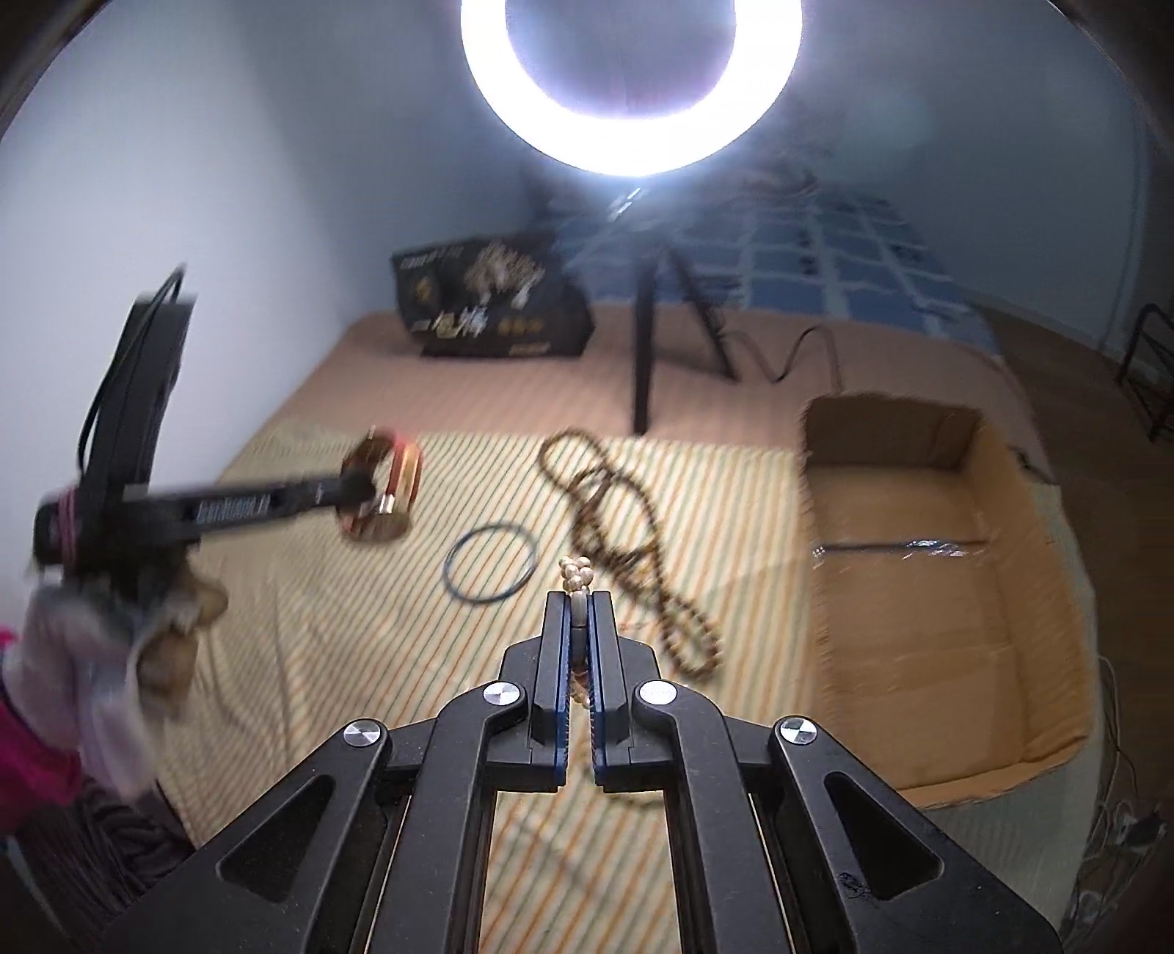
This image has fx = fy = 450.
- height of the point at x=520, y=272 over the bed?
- Approximately 10.2 cm
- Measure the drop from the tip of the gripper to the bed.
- Approximately 13.8 cm
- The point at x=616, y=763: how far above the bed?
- Approximately 18.1 cm
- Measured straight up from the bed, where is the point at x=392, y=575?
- Approximately 0.0 cm
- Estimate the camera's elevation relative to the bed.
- Approximately 25.6 cm
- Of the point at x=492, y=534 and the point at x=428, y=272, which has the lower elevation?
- The point at x=492, y=534
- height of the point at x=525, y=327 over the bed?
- Approximately 4.2 cm
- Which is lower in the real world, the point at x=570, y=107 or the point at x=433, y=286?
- The point at x=433, y=286
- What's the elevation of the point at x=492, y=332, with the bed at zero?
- Approximately 3.6 cm
